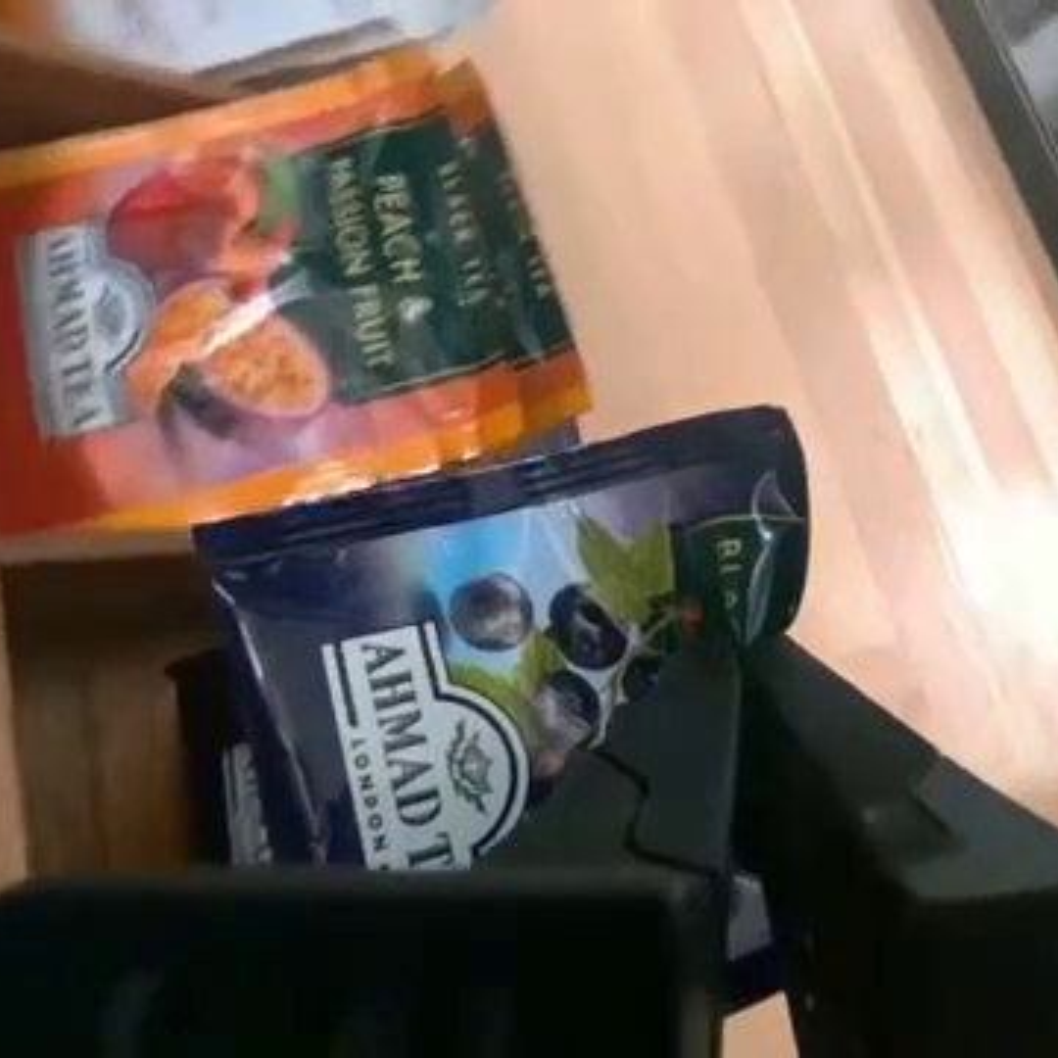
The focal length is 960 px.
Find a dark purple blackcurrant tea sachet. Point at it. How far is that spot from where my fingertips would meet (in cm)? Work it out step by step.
Where the fingertips would meet: at (752, 684), depth ≈ 10.9 cm
Dark purple blackcurrant tea sachet: at (465, 606), depth ≈ 10.4 cm
Forward = object depth - fingertip depth = 10.4 - 10.9 = -0.5 cm
Right of the fingertips ≈ -3.2 cm
Down from the fingertips ≈ -0.9 cm
Straight-line distance = sqrt(forward^2 + right^2 + down^2) = sqrt((-0.5)^2 + (-3.2)^2 + (-0.9)^2) = 3.4 cm
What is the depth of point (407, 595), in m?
0.103
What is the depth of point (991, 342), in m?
0.409
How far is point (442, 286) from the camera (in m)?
0.142
